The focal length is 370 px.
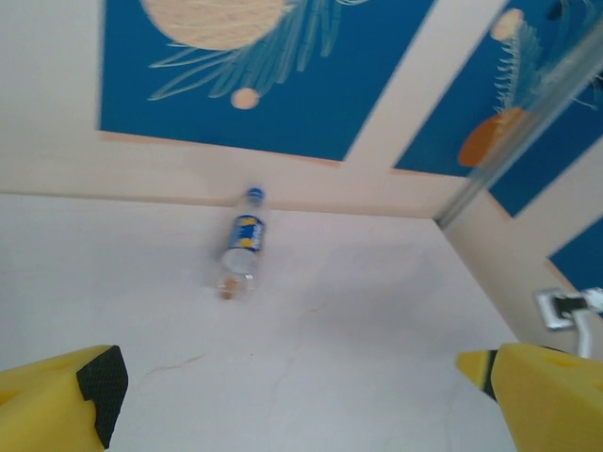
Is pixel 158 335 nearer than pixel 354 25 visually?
Yes

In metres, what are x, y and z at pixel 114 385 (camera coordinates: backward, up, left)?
(-0.090, -0.039, 0.046)

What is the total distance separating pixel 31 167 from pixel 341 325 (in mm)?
513

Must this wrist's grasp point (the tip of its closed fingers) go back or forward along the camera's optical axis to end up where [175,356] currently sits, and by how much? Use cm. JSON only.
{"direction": "forward", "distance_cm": 37.0}

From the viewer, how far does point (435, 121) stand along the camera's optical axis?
0.716 meters

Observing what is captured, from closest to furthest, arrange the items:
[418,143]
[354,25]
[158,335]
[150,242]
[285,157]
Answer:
[158,335]
[354,25]
[150,242]
[285,157]
[418,143]

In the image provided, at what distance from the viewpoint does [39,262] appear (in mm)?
477

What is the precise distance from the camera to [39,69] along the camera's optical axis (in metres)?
0.427

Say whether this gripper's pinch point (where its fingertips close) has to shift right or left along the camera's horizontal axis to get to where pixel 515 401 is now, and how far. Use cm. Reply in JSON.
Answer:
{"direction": "right", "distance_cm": 4.7}

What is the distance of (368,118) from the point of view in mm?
652

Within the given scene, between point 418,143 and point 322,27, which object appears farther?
point 418,143

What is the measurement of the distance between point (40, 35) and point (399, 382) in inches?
25.58

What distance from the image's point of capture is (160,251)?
56.2 cm

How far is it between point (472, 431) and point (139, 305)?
0.521 m

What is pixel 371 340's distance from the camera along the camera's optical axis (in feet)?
1.981

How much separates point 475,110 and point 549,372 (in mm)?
764

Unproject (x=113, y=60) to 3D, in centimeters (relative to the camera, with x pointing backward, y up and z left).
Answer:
(-44.7, 20.1, 23.0)

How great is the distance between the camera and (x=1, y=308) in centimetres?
42.4

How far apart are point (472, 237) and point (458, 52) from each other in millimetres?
484

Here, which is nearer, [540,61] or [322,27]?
[322,27]

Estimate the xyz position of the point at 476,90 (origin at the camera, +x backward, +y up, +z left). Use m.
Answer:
(-0.689, 0.253, -0.327)

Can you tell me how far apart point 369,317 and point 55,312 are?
18.14 inches

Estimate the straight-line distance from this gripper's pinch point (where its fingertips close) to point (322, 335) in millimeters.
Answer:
498

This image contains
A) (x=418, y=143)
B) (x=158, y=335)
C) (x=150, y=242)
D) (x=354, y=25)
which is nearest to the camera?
(x=158, y=335)

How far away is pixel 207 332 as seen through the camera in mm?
503

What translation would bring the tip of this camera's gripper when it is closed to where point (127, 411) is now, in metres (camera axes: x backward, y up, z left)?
(-0.310, -0.169, 0.194)

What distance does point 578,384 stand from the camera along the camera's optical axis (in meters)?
0.068
